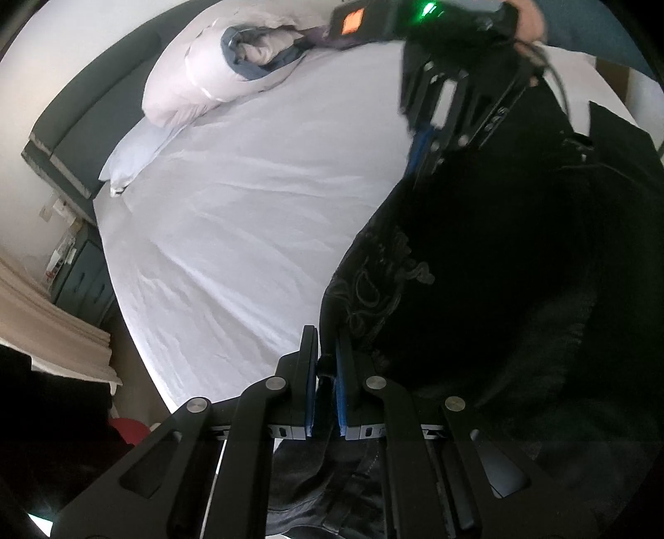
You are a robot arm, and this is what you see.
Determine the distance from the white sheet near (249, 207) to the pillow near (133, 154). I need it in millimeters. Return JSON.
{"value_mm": 749}
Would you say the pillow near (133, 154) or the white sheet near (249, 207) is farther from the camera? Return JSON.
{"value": "pillow"}
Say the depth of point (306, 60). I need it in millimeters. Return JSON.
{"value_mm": 698}
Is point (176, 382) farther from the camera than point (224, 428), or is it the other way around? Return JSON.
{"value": "point (176, 382)"}
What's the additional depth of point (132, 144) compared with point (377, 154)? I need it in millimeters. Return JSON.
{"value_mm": 302}
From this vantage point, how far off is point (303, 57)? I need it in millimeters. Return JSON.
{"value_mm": 711}
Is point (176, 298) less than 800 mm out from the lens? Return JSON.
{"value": true}
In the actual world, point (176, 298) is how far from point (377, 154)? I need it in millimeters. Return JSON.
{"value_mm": 385}
